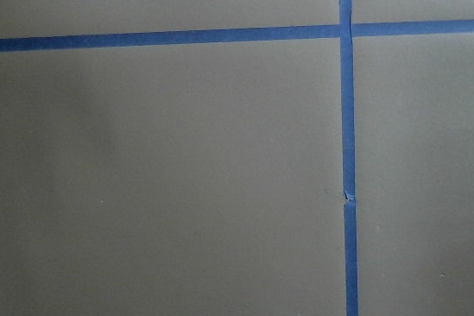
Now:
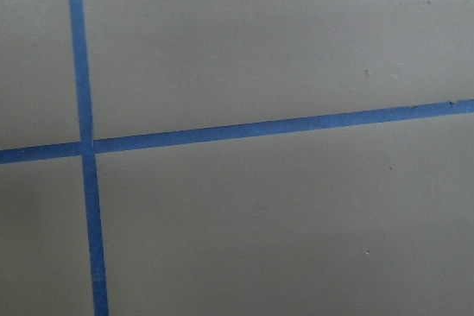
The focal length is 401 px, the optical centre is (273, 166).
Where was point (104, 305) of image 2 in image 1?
[351, 169]
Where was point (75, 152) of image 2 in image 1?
[334, 34]
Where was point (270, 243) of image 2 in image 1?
out of view
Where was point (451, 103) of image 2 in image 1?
out of view
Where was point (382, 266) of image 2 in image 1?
out of view
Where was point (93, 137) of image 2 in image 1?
[351, 21]
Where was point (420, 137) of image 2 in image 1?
out of view
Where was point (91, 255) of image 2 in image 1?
[343, 126]
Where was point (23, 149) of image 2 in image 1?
[289, 28]
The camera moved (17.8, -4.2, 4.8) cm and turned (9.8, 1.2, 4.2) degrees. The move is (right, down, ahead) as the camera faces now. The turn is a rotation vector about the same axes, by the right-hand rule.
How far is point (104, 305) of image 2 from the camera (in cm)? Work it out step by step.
In image 1: (351, 169)
Lens distortion: small
Corrected for the turn = (351, 169) rotated by (-9.8, -1.2, -4.2) degrees = (346, 233)
Parallax in x = 346 - 104 = 242 px
Pixels from centre = 346 - 273 = 73 px
Depth = (focal length * move right - pixels from centre * move ahead) / parallax = (401 * 17.8 - 73 * 4.8) / 242 = (7137.8 - 350.4) / 242 = 6787.4 / 242 = 28.0 cm
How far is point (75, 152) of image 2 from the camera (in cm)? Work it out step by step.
In image 1: (334, 34)
Lens distortion: small
Corrected for the turn = (334, 34) rotated by (-9.8, -1.2, -4.2) degrees = (316, 103)
Parallax in x = 316 - 75 = 241 px
Pixels from centre = 316 - 273 = 43 px
Depth = (focal length * move right - pixels from centre * move ahead) / parallax = (401 * 17.8 - 43 * 4.8) / 241 = (7137.8 - 206.4) / 241 = 6931.4 / 241 = 28.8 cm
